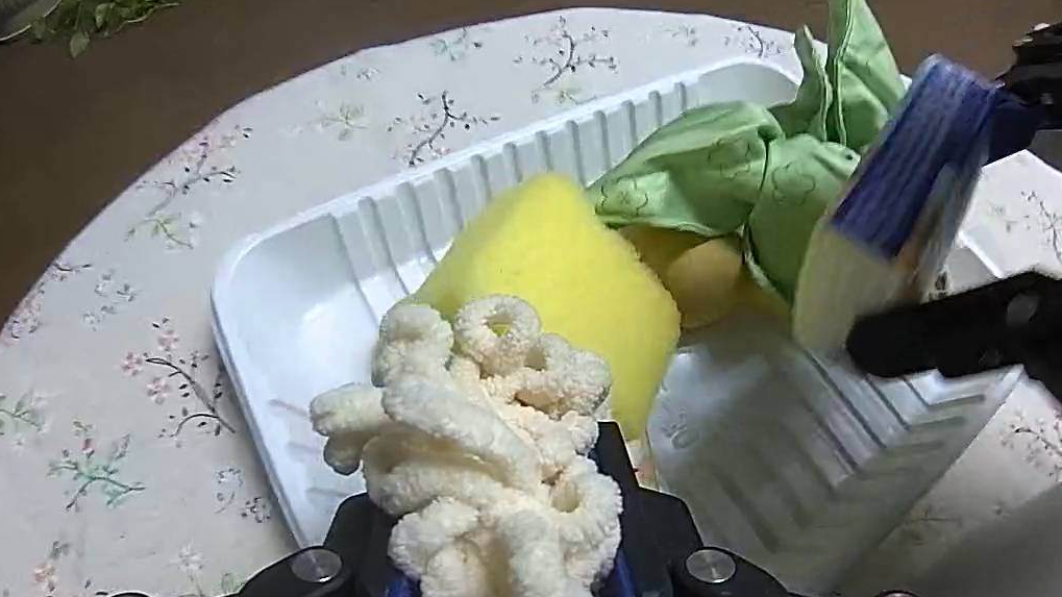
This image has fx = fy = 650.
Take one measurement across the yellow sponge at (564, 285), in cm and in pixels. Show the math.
Actual size ≈ 6.7 cm
Opposite edges: (468, 224), (670, 354)
Size in the image = √((670 - 468)² + (354 - 224)²) = 240 px
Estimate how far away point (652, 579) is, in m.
0.08
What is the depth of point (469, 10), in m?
1.17
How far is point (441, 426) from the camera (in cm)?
8.7
